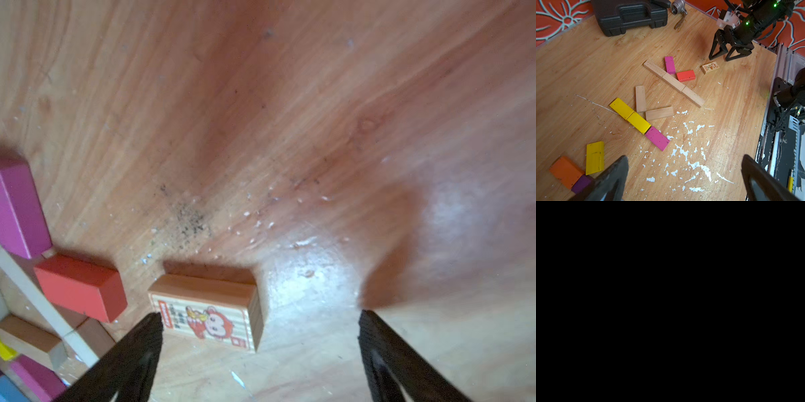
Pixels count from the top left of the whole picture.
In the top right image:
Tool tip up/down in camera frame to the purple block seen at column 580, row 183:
Down
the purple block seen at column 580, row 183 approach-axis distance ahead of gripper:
2.8 in
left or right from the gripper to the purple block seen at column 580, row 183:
Left
